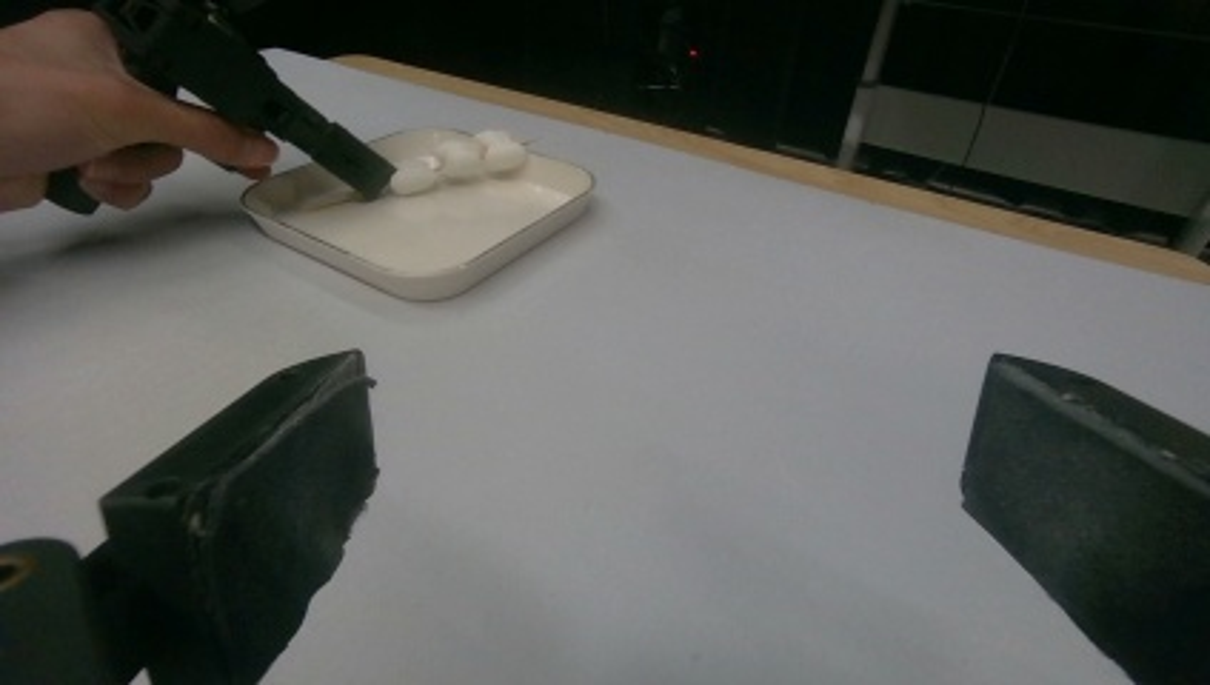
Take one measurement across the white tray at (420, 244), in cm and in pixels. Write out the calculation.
Actual span ≈ 14.8 cm
Opposite edges: (274, 237), (567, 222)
Span in the image = √((567 − 274)² + (237 − 222)²) = 293 px
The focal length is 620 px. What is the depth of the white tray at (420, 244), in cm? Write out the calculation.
Depth = focal length × actual span / span in the image = 620 × 14.8 / 293 = 31.3 cm
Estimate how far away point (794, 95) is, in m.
1.68
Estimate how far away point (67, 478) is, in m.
0.20
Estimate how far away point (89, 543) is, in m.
0.18
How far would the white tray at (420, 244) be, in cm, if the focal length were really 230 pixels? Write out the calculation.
Depth = focal length × actual span / span in the image = 230 × 14.8 / 293 = 11.6 cm
